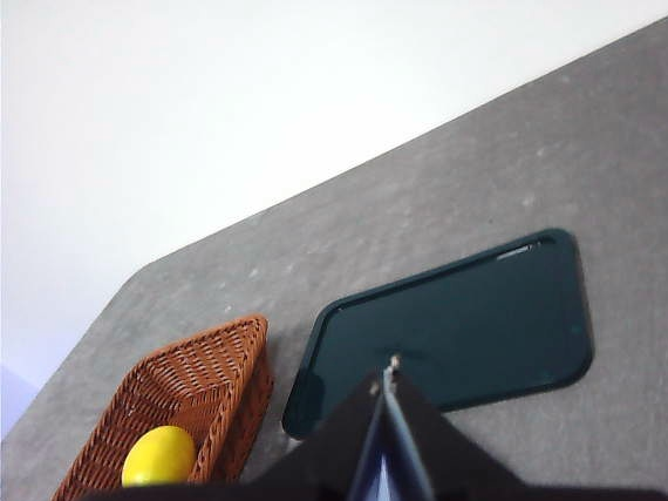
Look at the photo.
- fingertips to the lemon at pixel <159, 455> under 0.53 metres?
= Yes
